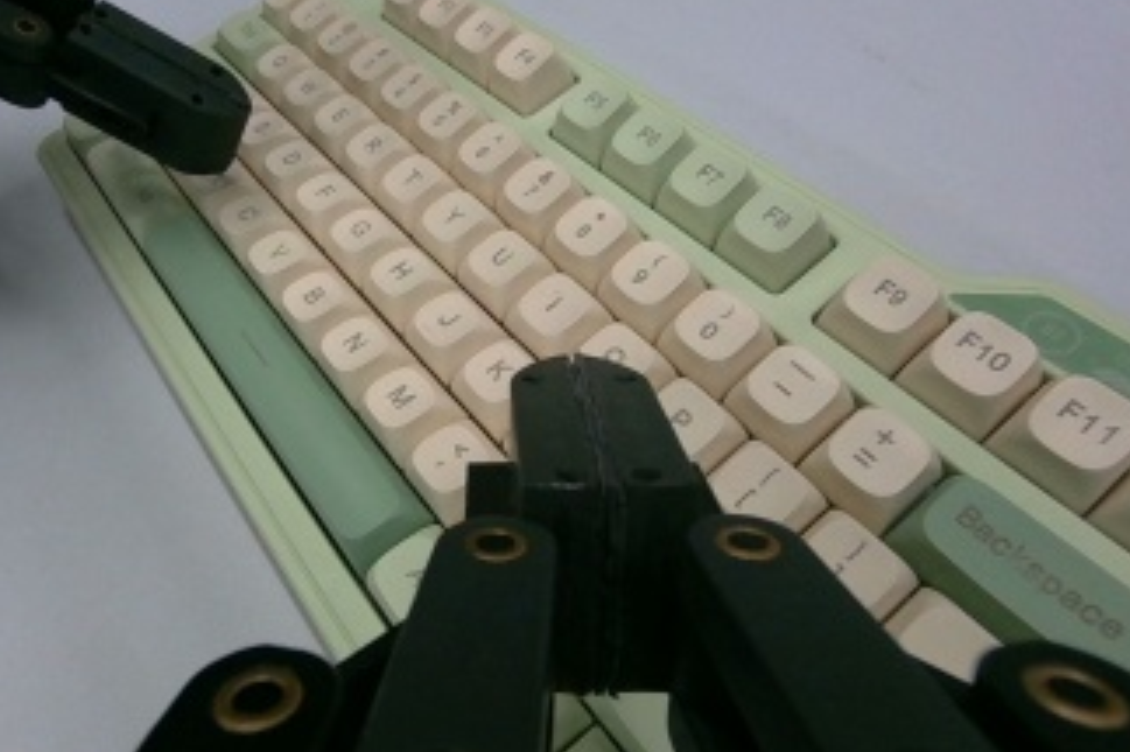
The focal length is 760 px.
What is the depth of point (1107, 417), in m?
0.12
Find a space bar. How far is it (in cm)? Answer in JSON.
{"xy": [369, 512], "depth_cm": 14.3}
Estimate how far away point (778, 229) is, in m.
0.16
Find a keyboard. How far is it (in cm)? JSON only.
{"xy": [477, 215], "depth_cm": 18.5}
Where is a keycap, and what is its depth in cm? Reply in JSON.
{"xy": [984, 554], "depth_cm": 12.0}
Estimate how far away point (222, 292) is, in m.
0.19
